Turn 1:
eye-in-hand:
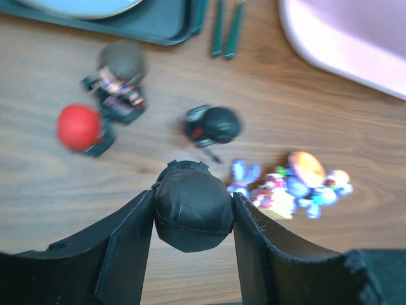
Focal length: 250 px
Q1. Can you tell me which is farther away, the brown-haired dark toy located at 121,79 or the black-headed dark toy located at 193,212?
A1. It's the brown-haired dark toy.

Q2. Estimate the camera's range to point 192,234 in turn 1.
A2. Roughly 12.6cm from the viewpoint.

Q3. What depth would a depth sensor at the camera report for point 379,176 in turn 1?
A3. 45.9cm, roughly.

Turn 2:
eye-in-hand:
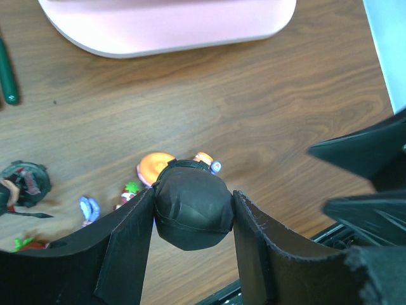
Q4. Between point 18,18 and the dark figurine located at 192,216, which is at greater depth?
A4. Point 18,18, by depth.

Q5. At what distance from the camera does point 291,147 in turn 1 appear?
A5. Estimated at 38.9cm.

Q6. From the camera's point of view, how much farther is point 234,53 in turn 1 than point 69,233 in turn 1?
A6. About 5.4cm further away.

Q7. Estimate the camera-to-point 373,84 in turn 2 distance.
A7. Maybe 52.2cm.

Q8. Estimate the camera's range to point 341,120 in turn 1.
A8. The depth is 42.3cm.

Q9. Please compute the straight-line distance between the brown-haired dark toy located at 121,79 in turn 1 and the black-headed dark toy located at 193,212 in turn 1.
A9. ~15.1cm

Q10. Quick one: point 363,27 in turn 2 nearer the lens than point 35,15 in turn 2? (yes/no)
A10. No

